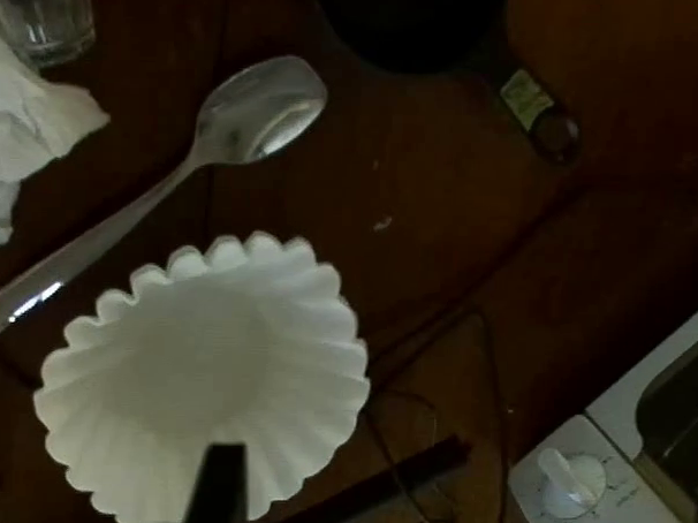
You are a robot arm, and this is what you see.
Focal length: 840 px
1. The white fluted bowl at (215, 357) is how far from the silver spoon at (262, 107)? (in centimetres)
The distance is about 13.0 centimetres.
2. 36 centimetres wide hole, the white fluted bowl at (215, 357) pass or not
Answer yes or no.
Yes
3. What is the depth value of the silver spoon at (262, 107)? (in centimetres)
About 37.5 centimetres.
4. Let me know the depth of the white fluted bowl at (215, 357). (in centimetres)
That's 44.1 centimetres.
